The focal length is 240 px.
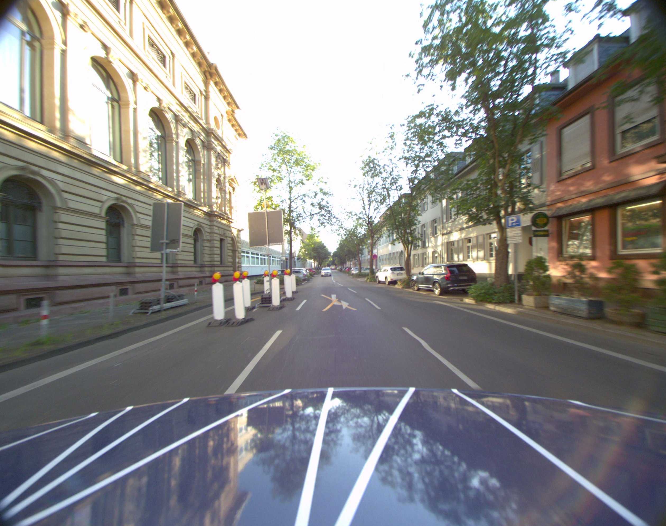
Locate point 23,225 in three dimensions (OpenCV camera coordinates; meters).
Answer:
(-10.12, -1.20, 7.80)

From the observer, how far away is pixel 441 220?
2201 centimetres

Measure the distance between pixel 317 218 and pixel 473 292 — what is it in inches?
669

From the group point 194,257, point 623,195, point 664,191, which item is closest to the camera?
point 664,191

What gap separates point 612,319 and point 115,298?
16.1m

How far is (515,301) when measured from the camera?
901 cm

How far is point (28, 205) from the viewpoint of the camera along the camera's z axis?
24.9 feet

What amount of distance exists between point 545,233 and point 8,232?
1997 cm

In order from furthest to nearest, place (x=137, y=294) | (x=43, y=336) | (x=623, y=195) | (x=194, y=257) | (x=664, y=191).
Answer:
(x=194, y=257), (x=137, y=294), (x=623, y=195), (x=664, y=191), (x=43, y=336)

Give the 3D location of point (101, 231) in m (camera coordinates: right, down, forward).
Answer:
(-9.18, -1.24, 9.46)

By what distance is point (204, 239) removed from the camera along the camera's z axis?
56.8 ft

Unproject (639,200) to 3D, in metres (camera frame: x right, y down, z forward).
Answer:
(9.88, -1.99, 7.86)

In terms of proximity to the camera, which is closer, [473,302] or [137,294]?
[473,302]

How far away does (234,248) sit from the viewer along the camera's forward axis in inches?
978

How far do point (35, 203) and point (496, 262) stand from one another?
1642cm

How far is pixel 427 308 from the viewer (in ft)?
30.5

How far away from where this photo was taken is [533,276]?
26.4 feet

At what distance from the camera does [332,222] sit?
914 inches

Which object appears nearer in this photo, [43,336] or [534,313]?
[43,336]

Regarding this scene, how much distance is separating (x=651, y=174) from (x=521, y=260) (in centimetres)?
645

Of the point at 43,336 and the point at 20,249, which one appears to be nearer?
the point at 43,336

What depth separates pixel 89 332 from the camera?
6.48 meters

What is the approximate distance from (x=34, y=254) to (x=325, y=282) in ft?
71.3
